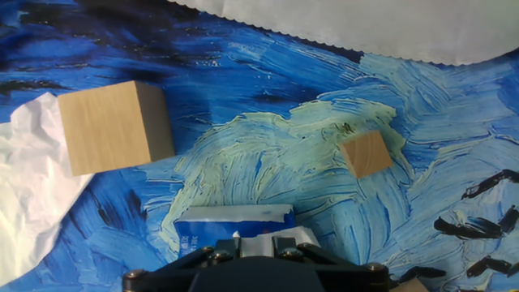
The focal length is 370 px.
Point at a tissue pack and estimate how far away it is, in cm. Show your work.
Location: (231, 229)
Opposite edges: (178, 233), (290, 205)
Size in the image = sqrt((290 - 178)^2 + (233 - 205)^2) = 115 px
Actual size ≈ 9.4 cm
Distance = focal length * actual size / size in the image = 370 * 9.4 / 115 = 30.2 cm
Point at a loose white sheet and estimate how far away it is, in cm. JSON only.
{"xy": [29, 191], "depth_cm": 31.9}
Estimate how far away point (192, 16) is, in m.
0.314
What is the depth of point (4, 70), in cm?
32.0
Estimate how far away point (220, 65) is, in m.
0.315
